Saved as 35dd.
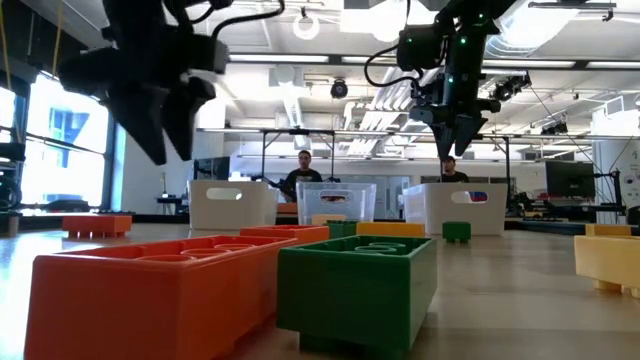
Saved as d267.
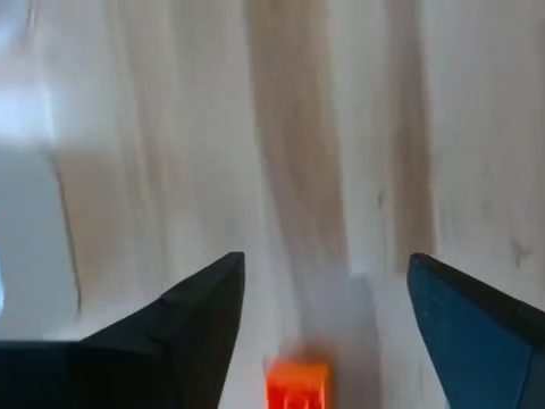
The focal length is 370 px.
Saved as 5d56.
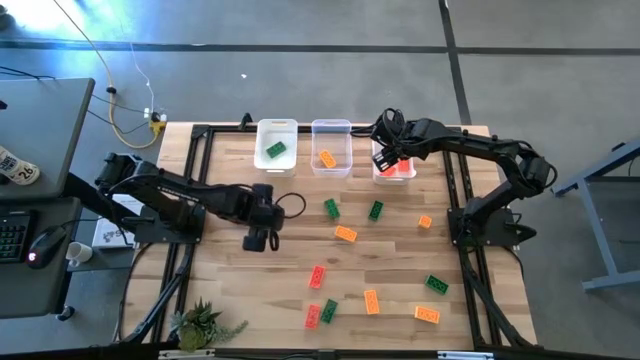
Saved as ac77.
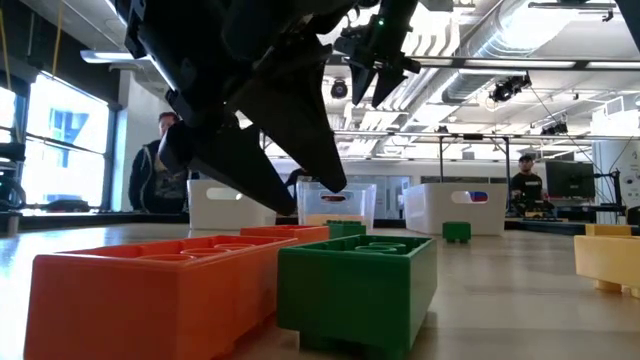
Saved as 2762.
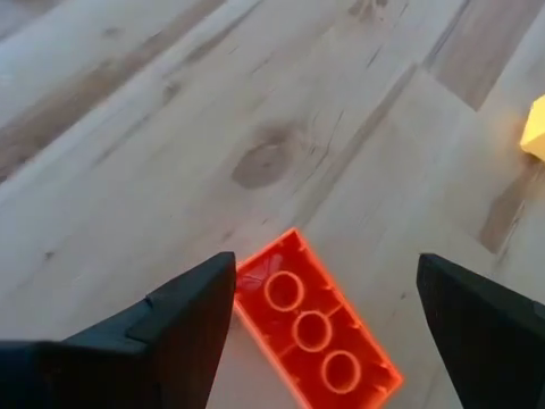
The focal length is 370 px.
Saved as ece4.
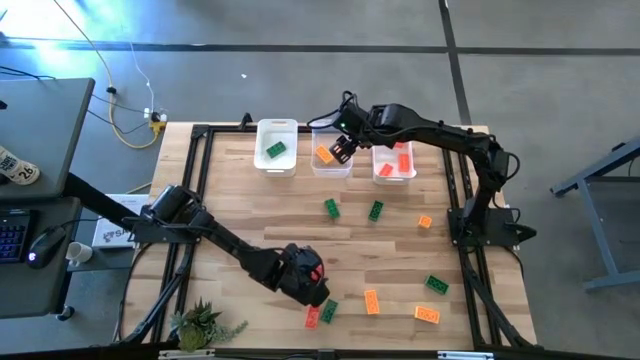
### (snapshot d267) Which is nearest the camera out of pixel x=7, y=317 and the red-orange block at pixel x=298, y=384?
The red-orange block at pixel x=298, y=384.

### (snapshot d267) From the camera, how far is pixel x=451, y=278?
Around 84 millimetres.

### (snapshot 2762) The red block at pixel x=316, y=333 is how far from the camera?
Around 120 millimetres.

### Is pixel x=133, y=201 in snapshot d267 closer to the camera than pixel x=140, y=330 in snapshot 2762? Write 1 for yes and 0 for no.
0

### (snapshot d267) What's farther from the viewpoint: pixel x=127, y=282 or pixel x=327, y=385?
Pixel x=127, y=282.

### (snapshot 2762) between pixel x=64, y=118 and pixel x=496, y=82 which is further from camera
Pixel x=496, y=82.

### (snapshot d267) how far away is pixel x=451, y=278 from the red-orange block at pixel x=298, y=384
Around 134 millimetres.

